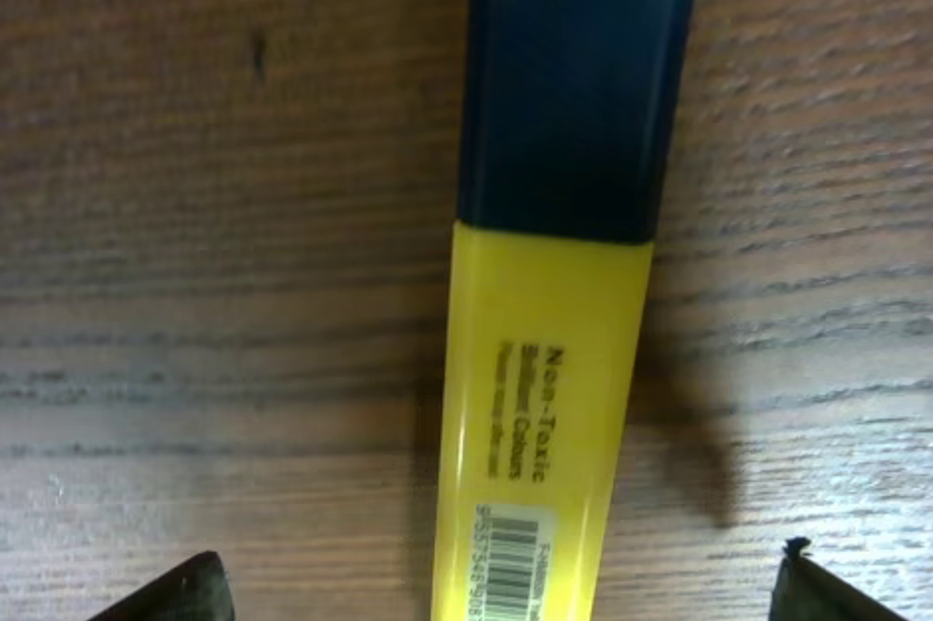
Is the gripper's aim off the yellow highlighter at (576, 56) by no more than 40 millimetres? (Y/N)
N

